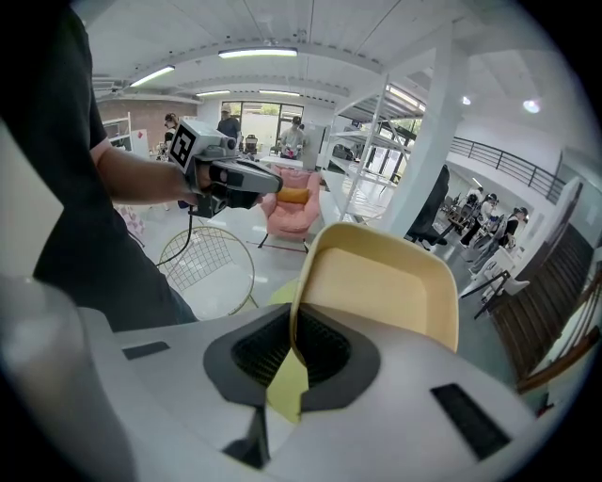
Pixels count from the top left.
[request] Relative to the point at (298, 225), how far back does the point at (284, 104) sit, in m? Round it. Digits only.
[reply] 2.8
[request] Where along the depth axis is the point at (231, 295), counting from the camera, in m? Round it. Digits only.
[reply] 0.8
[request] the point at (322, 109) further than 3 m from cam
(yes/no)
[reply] yes
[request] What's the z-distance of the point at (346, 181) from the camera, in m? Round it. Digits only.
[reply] 2.7
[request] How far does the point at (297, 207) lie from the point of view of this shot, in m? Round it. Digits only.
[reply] 1.8
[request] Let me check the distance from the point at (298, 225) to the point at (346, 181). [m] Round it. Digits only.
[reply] 1.8
